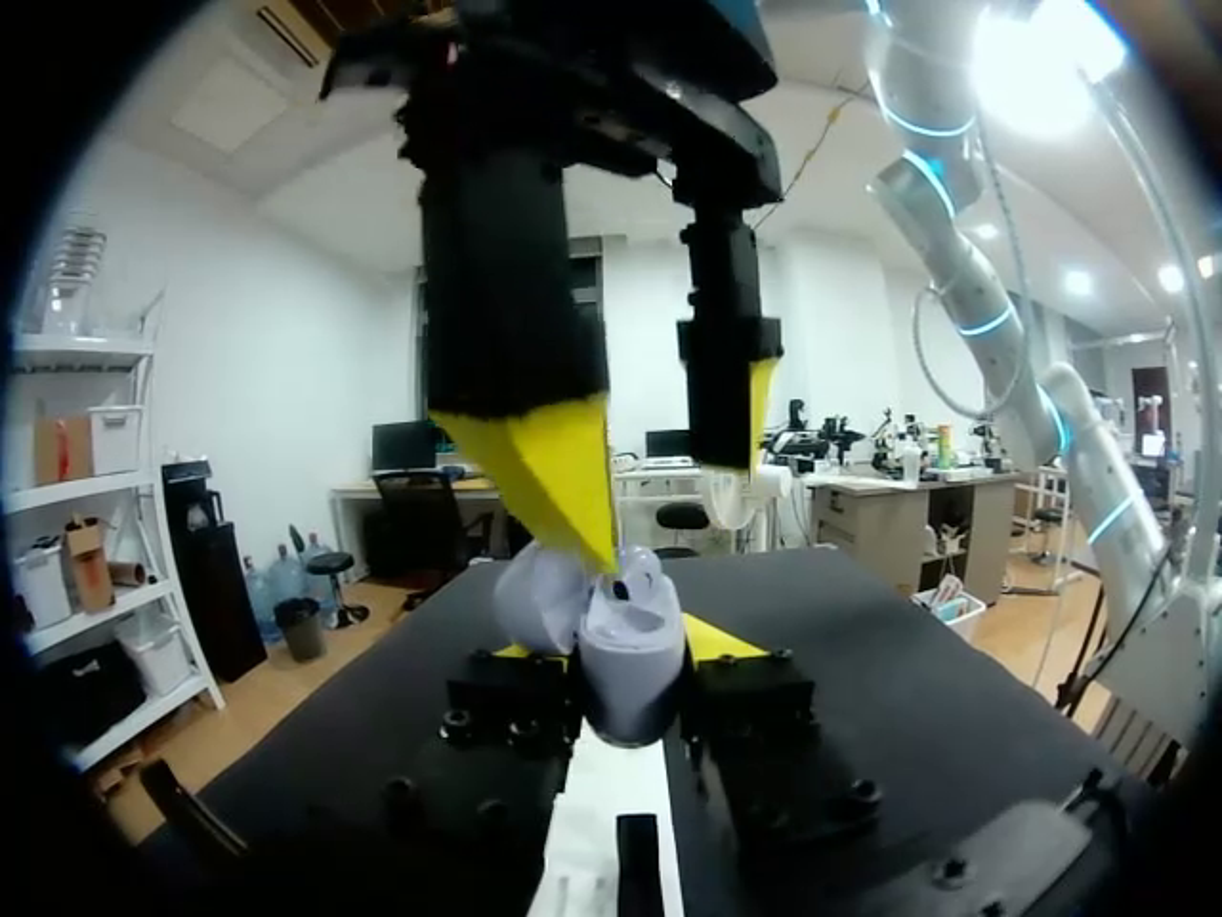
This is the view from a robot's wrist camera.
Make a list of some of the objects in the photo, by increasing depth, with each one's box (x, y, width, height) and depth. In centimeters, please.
1. grey desk: [808, 474, 210, 130], 132.0 cm
2. plastic water bottle: [302, 531, 36, 98], 169.6 cm
3. black round stool: [306, 552, 64, 77], 170.3 cm
4. black office chair: [374, 470, 121, 139], 178.0 cm
5. black office chair: [655, 502, 55, 58], 207.9 cm
6. computer monitor: [372, 420, 63, 54], 260.0 cm
7. computer monitor: [645, 430, 46, 27], 266.8 cm

